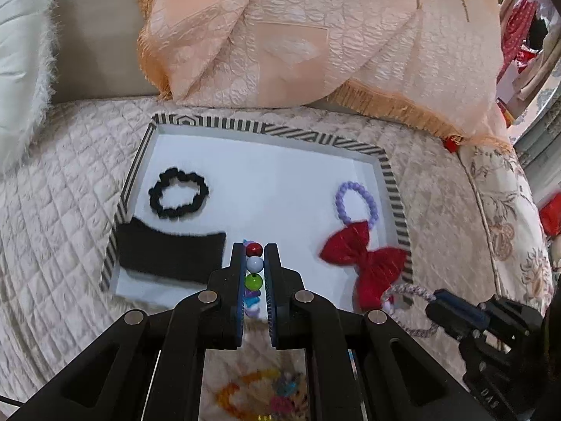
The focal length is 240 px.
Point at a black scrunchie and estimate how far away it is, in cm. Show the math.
Pixel: (156, 192)
Edge pixels: (149, 200), (205, 182)
Size in the image = sqrt((205 - 149)**2 + (200 - 182)**2) = 59 px
Real size ~ 6.7 cm
Distance from the camera = focal length * real size / size in the image = 240 * 6.7 / 59 = 27.3 cm
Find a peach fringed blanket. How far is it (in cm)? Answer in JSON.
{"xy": [392, 29], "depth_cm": 23.3}
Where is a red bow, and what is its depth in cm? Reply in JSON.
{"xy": [379, 267], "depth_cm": 23.3}
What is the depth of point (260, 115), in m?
0.360
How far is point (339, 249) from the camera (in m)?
0.248
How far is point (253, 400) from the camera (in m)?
0.170
